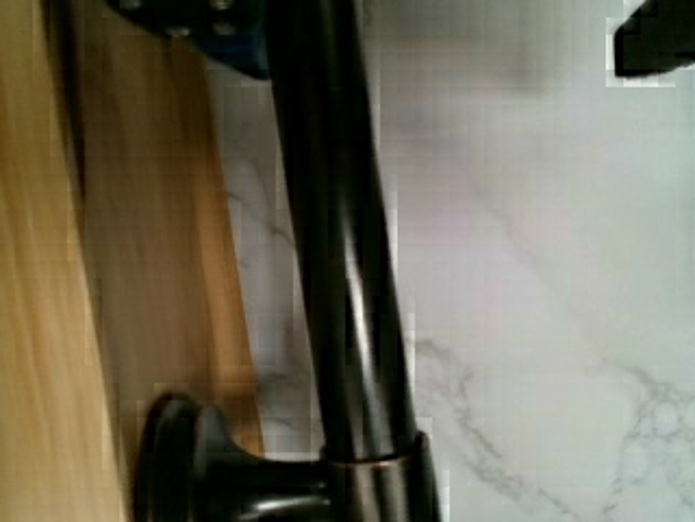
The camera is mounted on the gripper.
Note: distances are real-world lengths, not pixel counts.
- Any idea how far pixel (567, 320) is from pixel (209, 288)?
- 12.2 cm
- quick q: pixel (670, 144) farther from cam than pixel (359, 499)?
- yep
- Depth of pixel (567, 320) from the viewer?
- 23.4 cm
